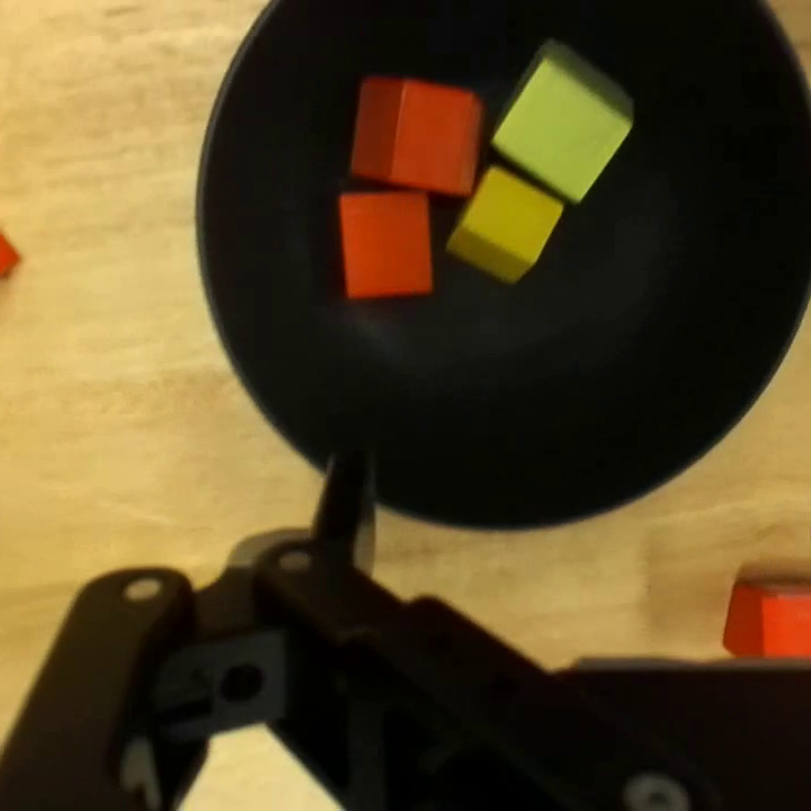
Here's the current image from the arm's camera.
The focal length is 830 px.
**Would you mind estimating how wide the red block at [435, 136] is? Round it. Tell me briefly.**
I'd say 0.04 meters.

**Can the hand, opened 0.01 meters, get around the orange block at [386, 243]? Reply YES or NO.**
NO

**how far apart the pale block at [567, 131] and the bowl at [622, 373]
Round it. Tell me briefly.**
~0.08 meters

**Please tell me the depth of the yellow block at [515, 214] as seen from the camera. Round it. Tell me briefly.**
0.26 meters, roughly.

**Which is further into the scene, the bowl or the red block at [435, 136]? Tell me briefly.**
Looks like the bowl.

